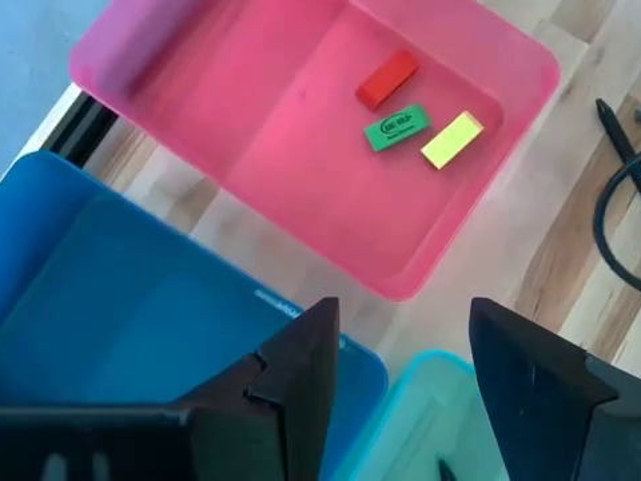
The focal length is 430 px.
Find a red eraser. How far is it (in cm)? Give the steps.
Pixel: (391, 74)
Edges: (362, 102), (412, 55)
Size in pixels = √((412 - 362)² + (102 - 55)²) = 69 px
Physical size ≈ 5.2 cm
Distance = focal length × physical size / size in pixels = 430 × 5.2 / 69 = 32.4 cm
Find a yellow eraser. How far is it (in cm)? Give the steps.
Pixel: (460, 132)
Edges: (428, 160), (475, 119)
Size in pixels = √((475 - 428)² + (160 - 119)²) = 62 px
Physical size ≈ 4.9 cm
Distance = focal length × physical size / size in pixels = 430 × 4.9 / 62 = 34.0 cm
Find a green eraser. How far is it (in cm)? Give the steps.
Pixel: (406, 122)
Edges: (370, 141), (425, 113)
Size in pixels = √((425 - 370)² + (141 - 113)²) = 62 px
Physical size ≈ 4.6 cm
Distance = focal length × physical size / size in pixels = 430 × 4.6 / 62 = 31.9 cm
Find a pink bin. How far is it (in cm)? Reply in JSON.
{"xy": [231, 74], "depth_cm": 32.8}
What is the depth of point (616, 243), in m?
0.33
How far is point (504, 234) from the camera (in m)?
0.32
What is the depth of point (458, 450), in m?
0.30
